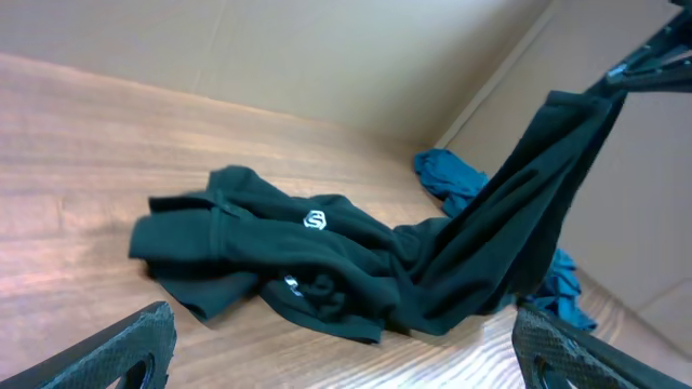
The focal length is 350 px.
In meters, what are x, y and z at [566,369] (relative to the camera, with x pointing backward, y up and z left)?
(-0.073, -0.037, -0.046)

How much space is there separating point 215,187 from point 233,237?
79 millimetres

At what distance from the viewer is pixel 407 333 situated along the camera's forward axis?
37.4cm

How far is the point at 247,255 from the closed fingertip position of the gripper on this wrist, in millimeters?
214

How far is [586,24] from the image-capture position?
817 millimetres

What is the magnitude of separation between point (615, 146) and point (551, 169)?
2.150 ft

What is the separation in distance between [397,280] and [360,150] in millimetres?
440

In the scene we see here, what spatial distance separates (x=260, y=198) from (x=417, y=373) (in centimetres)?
23.0

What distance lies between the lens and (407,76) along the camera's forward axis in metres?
0.838

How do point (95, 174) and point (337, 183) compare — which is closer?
point (95, 174)

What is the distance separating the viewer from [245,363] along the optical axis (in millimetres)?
263

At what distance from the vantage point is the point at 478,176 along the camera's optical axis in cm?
81.8

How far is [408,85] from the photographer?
86.4 cm

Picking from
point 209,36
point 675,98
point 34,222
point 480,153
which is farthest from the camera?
point 480,153

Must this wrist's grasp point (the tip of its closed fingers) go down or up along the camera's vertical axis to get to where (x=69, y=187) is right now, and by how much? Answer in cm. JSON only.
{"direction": "up", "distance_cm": 4.1}

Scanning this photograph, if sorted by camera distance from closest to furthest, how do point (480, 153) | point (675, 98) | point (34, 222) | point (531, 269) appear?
point (34, 222) → point (531, 269) → point (675, 98) → point (480, 153)

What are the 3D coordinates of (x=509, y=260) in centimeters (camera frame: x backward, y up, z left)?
(-31.7, -6.0, -14.8)

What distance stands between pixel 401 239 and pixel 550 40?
30.92 inches

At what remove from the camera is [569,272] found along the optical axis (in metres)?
0.561

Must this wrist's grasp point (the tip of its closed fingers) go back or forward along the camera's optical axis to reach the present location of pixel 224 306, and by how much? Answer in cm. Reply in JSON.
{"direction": "forward", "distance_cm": 18.3}

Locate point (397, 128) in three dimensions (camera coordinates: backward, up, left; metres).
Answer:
(-0.955, 0.183, -0.138)

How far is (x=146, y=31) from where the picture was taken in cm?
50.2

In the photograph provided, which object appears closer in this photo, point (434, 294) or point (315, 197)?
point (434, 294)

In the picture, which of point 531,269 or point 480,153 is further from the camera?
point 480,153

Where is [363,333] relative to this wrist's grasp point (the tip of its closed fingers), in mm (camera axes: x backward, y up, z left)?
(-232, -95, -17)

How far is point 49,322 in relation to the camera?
224 millimetres

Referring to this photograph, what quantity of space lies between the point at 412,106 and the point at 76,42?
2.314 ft
